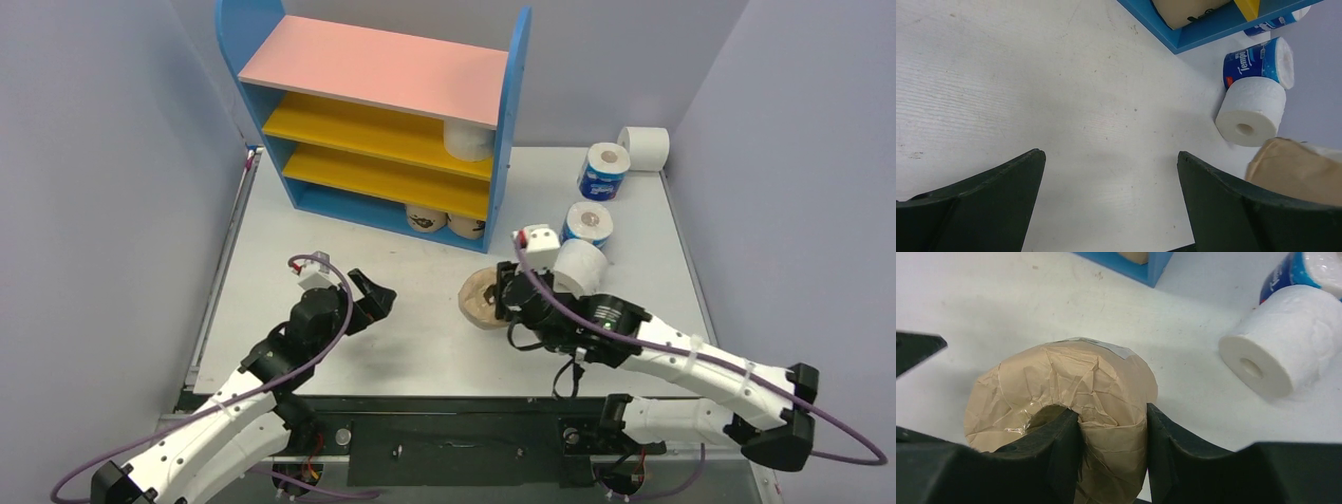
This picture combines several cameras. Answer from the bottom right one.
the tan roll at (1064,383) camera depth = 0.116 m
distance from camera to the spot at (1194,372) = 0.366 m
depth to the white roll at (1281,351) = 0.251 m
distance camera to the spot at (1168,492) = 0.074 m
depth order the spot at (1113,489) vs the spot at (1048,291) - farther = the spot at (1048,291)
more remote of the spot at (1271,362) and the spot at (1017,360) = the spot at (1271,362)
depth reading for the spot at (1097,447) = 0.119 m
